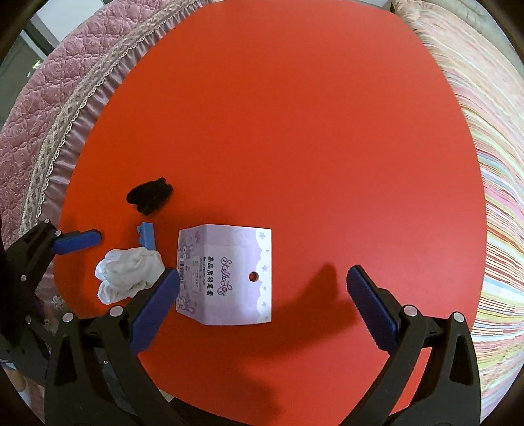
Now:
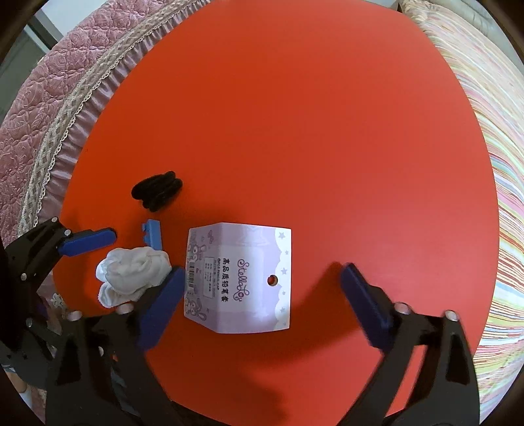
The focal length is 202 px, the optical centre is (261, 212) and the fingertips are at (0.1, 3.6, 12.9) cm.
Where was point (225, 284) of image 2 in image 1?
[210, 279]
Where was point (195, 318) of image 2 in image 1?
[185, 311]
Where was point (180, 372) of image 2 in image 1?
[174, 364]
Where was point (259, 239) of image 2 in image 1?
[241, 239]
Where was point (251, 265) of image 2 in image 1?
[233, 262]
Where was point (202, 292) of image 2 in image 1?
[190, 287]
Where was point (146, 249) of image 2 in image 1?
[140, 249]
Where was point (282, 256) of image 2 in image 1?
[262, 254]
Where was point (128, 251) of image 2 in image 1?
[124, 251]
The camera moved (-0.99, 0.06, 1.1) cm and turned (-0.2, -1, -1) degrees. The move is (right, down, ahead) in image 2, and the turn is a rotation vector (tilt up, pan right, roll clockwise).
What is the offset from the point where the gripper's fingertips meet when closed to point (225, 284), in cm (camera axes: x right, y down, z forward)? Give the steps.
In image 1: (210, 279)
Lens distortion: too large to triangulate
Depth by eye ≈ 10.6 cm
Right of the camera ≈ -2.0 cm
Down from the camera ≈ 4.0 cm
Offset = (right, down, depth) - fingertips = (-2.0, 4.0, 10.6) - (0.1, 3.6, 12.9) = (-2.1, 0.4, -2.3) cm
Between the fingers? maybe
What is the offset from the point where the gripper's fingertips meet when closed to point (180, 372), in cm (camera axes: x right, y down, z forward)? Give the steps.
In image 1: (174, 364)
Lens distortion: too large to triangulate
Depth by eye ≈ 11.3 cm
Right of the camera ≈ -6.4 cm
Down from the camera ≈ 12.7 cm
Offset = (right, down, depth) - fingertips = (-6.4, 12.7, 11.3) - (0.1, 3.6, 12.9) = (-6.5, 9.1, -1.6) cm
Between the fingers? no
